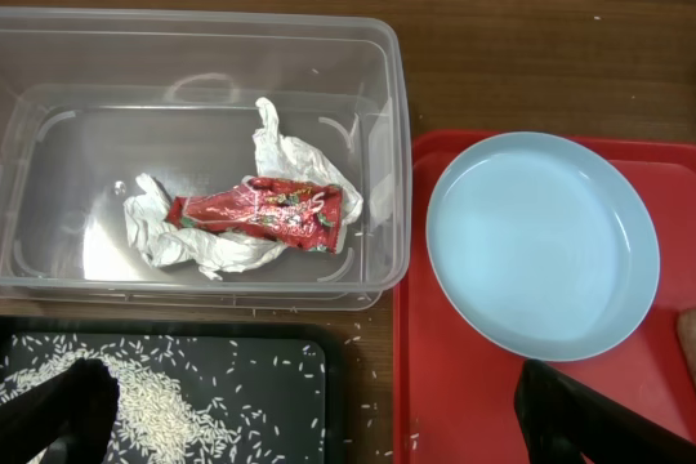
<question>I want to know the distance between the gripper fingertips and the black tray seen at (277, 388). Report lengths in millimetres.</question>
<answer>236 millimetres.</answer>
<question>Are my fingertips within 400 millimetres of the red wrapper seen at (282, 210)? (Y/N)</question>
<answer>Y.</answer>
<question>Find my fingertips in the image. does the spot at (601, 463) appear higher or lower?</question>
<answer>Lower.</answer>
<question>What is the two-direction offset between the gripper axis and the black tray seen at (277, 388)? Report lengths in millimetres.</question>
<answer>Left by 28 millimetres, down by 171 millimetres.</answer>
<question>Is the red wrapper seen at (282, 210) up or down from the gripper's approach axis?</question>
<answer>Down.</answer>
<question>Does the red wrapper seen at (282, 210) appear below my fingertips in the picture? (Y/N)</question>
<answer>N.</answer>
